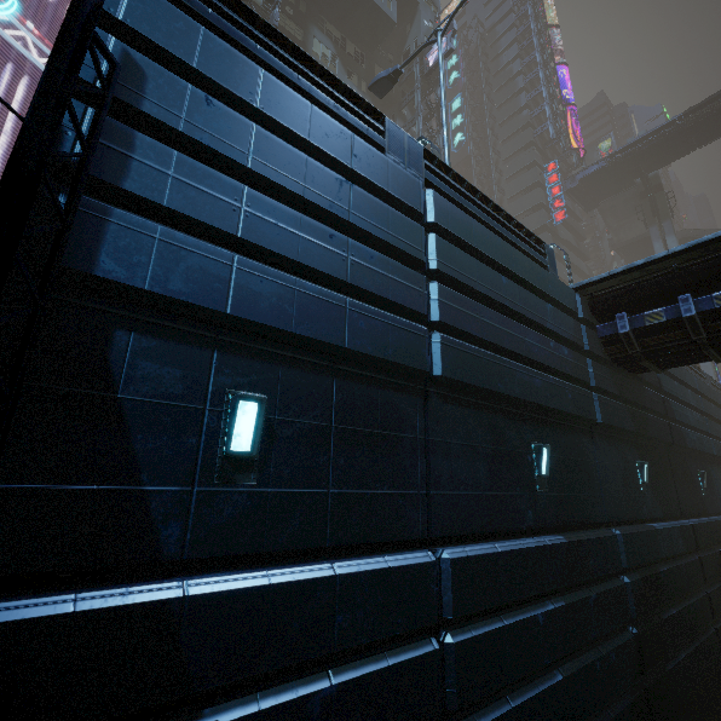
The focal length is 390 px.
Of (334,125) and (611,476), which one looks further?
(611,476)

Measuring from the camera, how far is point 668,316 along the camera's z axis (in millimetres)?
9406

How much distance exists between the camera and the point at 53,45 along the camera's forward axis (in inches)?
120

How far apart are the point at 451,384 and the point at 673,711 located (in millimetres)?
9705

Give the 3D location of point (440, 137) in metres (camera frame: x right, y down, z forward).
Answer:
(6.77, -18.87, 32.58)

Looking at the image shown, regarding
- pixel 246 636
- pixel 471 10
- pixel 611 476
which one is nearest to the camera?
pixel 246 636

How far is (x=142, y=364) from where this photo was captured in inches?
139

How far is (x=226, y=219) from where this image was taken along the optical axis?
418 centimetres

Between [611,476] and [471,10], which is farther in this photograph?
[471,10]

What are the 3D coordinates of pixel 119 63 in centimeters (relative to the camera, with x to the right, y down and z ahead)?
(-233, -287, 373)

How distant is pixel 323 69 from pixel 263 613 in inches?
302

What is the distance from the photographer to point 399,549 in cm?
515

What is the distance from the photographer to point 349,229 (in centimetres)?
546

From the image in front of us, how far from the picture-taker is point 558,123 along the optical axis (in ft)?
153

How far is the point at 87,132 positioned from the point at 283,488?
12.6 feet

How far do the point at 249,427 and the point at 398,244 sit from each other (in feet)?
12.0

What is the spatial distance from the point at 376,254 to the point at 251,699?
512 centimetres

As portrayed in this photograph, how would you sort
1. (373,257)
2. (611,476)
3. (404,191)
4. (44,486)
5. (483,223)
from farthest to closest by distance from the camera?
(611,476) > (483,223) > (404,191) > (373,257) > (44,486)

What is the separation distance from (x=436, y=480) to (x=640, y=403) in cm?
958

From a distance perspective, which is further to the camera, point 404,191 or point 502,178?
point 502,178

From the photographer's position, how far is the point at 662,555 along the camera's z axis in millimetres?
9929

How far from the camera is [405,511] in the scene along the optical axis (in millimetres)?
5109

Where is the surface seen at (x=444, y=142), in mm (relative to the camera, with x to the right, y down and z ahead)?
(3139, -8186, 14448)
